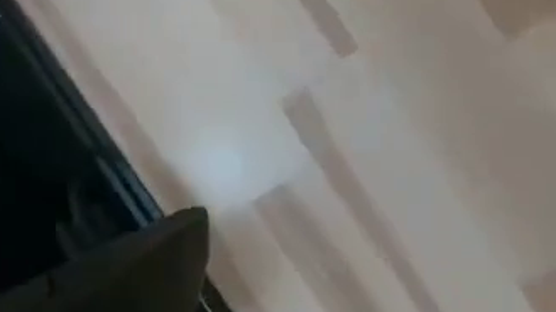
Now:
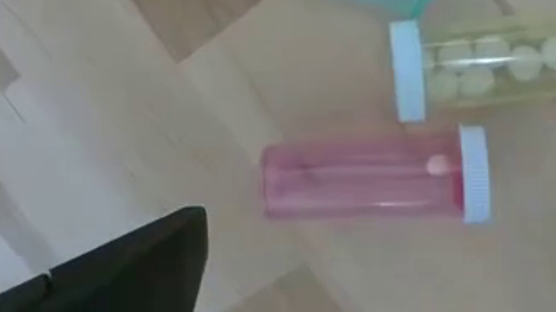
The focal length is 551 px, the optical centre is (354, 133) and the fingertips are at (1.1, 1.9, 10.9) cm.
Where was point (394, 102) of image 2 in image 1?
out of view
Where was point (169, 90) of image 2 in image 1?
[498, 71]
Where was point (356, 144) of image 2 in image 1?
out of view
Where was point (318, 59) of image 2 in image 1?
out of view
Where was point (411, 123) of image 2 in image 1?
out of view
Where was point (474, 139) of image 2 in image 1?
out of view
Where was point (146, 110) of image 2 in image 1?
[471, 86]
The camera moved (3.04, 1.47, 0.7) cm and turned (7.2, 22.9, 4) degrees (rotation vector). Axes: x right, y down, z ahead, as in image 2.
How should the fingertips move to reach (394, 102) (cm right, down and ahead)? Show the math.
Same point in image 1: out of view, so can't triangulate
Depth ≈ 16.4 cm
Right of the camera = (x − centre x) × depth / focal length = (394 − 354) × 16.4 / 551 = 1.2 cm
Down from the camera = (y − centre y) × depth / focal length = (102 − 133) × 16.4 / 551 = -0.9 cm
From the fingertips = (right, down, depth) − fingertips = (1.2, -0.9, 16.4) − (1.1, 1.9, 10.9) = (0.1, -2.8, 5.5) cm
Between the fingers? no
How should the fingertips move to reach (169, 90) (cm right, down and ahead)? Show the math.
Same point in image 1: (498, 71)
Lens distortion: small
Without the rotation = (498, 71) rotated by (-7.2, -22.9, -4) degrees = (272, 140)
Shift in x = 272 − 169 = 103 px
Pixels from centre = 272 − 354 = -82 px
Depth = (focal length × move right − pixels from centre × move ahead) / shift = (551 × 3.04 − (-82) × 0.7) / 103 = (1675.04 − (-57.4)) / 103 = 1732.44 / 103 = 16.8 cm
Right of the camera = (x − centre x) × depth / focal length = (169 − 354) × 16.8 / 551 = -5.6 cm
Down from the camera = (y − centre y) × depth / focal length = (90 − 133) × 16.8 / 551 = -1.3 cm
From the fingertips = (right, down, depth) − fingertips = (-5.6, -1.3, 16.8) − (1.1, 1.9, 10.9) = (-6.7, -3.2, 5.9) cm
Between the fingers? no
